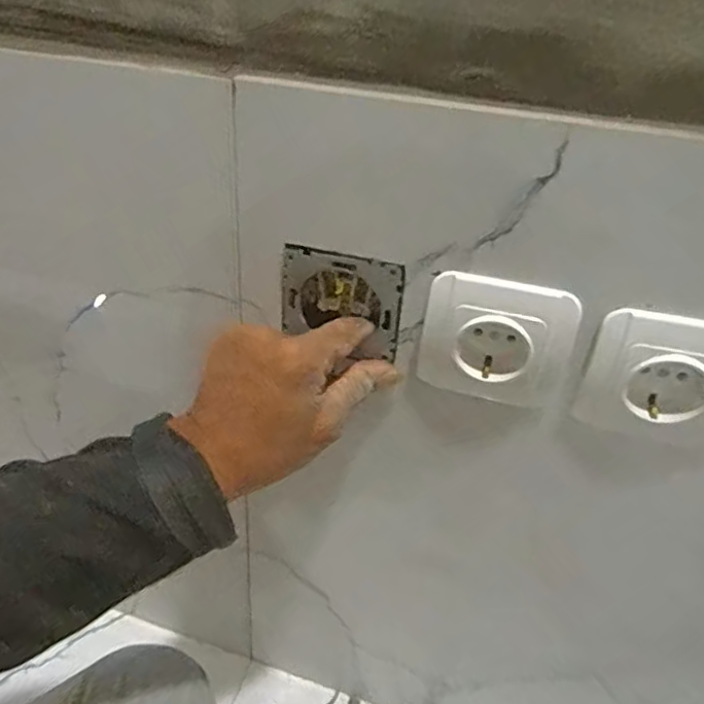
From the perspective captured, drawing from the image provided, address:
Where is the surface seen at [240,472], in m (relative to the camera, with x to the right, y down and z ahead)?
(-0.061, 0.066, 0.339)

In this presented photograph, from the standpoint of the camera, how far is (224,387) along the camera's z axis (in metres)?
0.351

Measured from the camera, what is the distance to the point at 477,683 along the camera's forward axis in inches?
22.78

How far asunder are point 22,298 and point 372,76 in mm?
357

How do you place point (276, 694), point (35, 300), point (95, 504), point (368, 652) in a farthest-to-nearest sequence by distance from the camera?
1. point (276, 694)
2. point (368, 652)
3. point (35, 300)
4. point (95, 504)

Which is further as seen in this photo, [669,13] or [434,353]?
[434,353]

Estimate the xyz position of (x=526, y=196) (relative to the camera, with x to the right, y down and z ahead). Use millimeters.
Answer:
(84, -76, 320)

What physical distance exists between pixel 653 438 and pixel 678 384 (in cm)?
3.4

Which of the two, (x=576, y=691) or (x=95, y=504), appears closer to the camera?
(x=95, y=504)

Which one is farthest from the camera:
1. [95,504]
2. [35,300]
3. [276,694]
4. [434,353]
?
[276,694]

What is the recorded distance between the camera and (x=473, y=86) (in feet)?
1.027

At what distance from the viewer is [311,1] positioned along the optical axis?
0.309 m

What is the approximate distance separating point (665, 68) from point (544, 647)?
0.453m

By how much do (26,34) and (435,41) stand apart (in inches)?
9.23

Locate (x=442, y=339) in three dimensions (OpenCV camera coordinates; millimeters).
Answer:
(50, -7, 368)

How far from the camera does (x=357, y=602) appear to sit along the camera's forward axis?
0.566 m

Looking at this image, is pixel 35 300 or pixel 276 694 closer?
pixel 35 300

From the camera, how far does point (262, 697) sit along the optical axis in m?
0.645

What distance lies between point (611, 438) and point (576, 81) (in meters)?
0.196

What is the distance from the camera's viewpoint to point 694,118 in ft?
0.979

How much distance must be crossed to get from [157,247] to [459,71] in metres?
0.304

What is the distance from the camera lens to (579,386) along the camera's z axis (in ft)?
1.194

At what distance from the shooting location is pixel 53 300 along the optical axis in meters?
0.521
